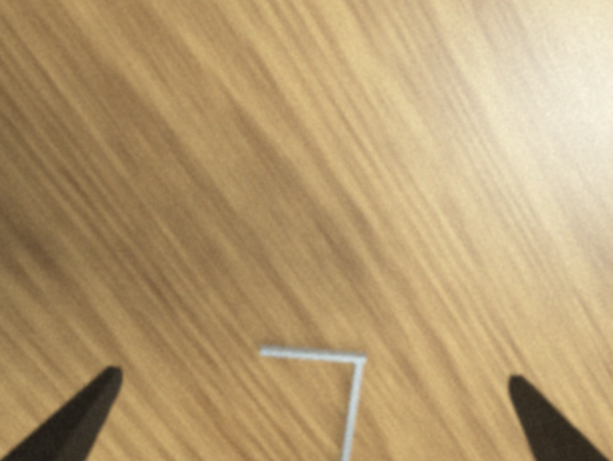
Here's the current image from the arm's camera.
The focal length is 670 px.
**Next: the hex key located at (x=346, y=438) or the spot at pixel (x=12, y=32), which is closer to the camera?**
The spot at pixel (x=12, y=32)

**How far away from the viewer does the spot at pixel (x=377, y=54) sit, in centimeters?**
Approx. 16.5 cm

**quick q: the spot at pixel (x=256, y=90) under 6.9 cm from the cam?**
No

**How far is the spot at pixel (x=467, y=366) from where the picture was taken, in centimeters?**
Approx. 19.5 cm

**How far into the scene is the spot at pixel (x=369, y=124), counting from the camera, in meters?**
Approx. 0.171 m

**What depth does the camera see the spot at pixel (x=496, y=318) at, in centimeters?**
Approx. 19.0 cm

